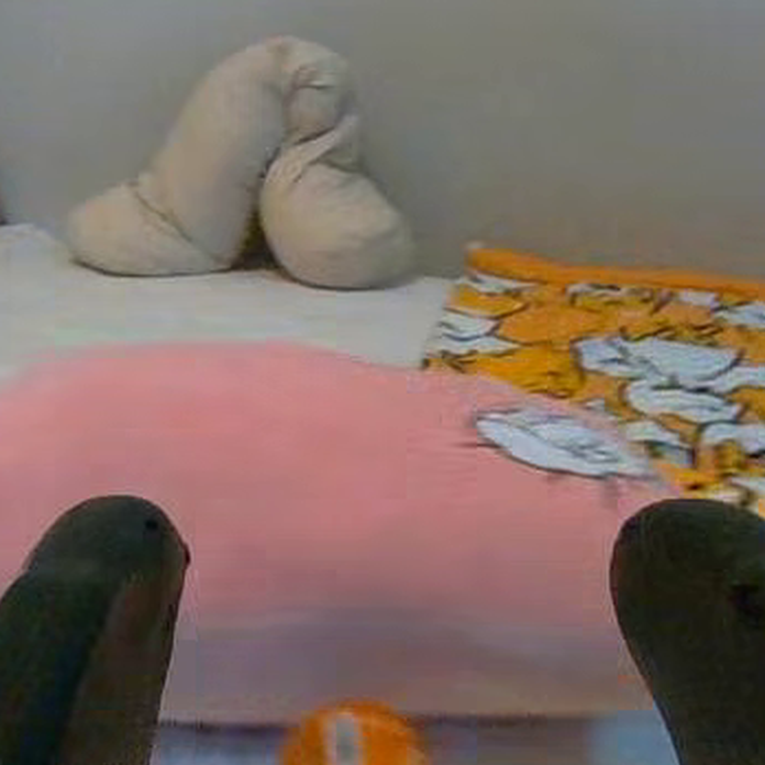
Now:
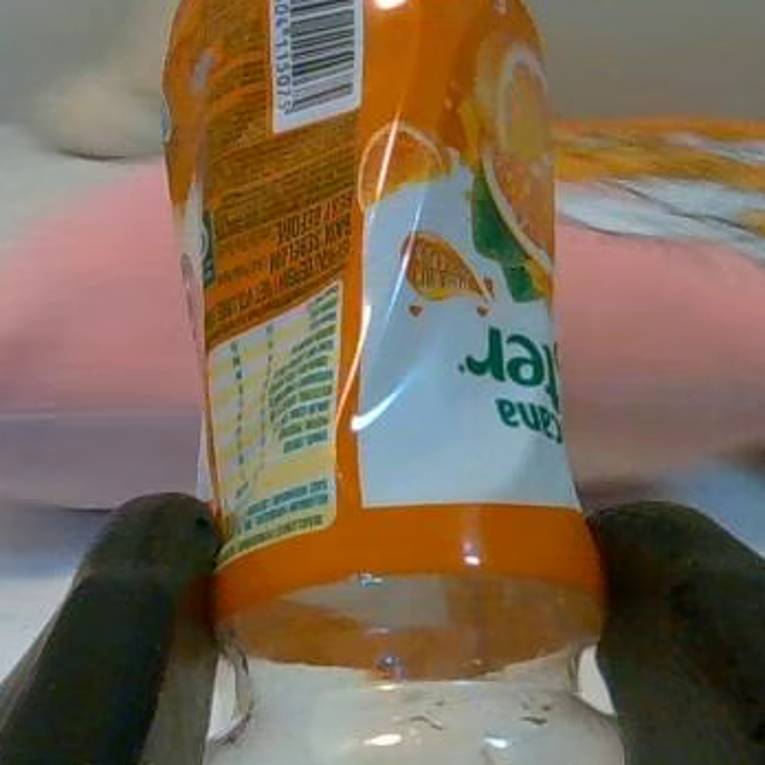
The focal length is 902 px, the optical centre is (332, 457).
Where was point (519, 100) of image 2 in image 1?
moved
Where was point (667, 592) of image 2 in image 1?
on the gripper
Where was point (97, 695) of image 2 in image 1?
on the gripper
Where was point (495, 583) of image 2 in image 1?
moved
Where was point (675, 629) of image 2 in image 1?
on the gripper
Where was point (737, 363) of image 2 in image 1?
hidden
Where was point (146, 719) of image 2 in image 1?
on the gripper
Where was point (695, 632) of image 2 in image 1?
on the gripper
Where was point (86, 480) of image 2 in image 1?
out of view
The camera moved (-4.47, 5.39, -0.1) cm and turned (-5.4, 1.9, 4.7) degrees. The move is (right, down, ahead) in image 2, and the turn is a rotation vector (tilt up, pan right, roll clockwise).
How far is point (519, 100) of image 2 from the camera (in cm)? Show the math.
Same point in image 1: it moved, so can't triangulate
Estimated depth ≈ 10.7 cm
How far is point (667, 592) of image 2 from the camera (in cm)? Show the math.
Same point in image 1: it moves with the camera, so can't triangulate
Estimated depth ≈ 8.1 cm
